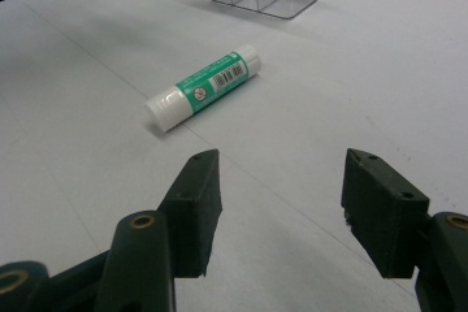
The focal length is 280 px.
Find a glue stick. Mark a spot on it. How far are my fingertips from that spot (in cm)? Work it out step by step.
Where the fingertips would meet: at (278, 177), depth ~ 11.2 cm
Glue stick: at (172, 107), depth ~ 20.0 cm
Forward = object depth - fingertip depth = 20.0 - 11.2 = 8.8 cm
Right of the fingertips ~ -6.8 cm
Down from the fingertips ~ -4.3 cm
Distance = sqrt(forward**2 + right**2 + down**2) = sqrt(8.8**2 + (-6.8)**2 + (-4.3)**2) = 11.9 cm
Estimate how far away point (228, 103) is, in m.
0.224
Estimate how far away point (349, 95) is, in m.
0.211
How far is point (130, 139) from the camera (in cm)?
21.3
